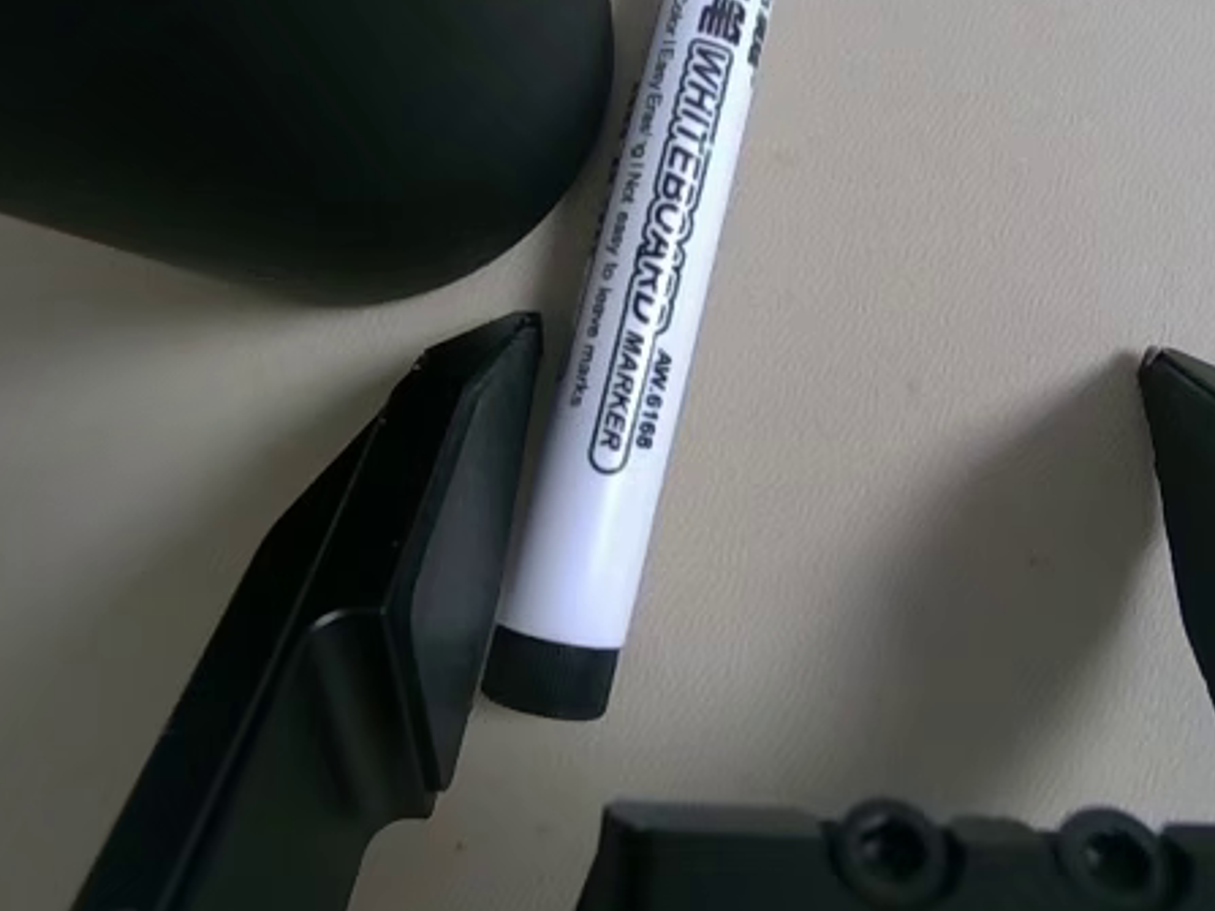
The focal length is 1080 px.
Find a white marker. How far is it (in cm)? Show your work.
Position in the image: (642, 240)
Edge pixels: (601, 217), (715, 245)
Size in pixels = √((715 − 601)² + (245 − 217)²) = 117 px
Real size ≈ 1.4 cm
Depth = focal length × real size / size in pixels = 1080 × 1.4 / 117 = 12.9 cm
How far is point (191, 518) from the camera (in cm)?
12.7
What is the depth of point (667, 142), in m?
0.129
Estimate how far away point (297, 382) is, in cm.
13.1
